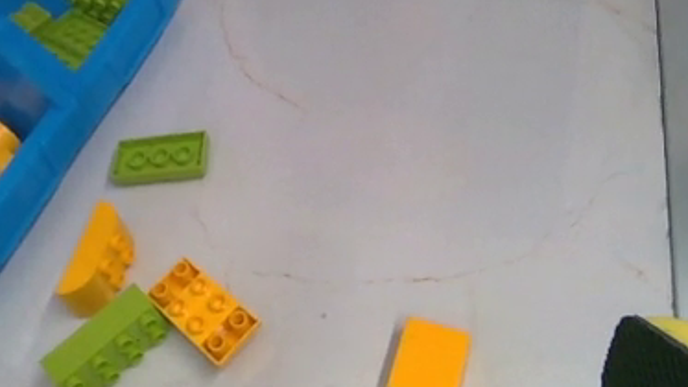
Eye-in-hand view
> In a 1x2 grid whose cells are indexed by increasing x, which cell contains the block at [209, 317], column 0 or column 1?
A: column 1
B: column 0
B
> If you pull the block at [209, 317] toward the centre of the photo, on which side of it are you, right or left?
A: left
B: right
B
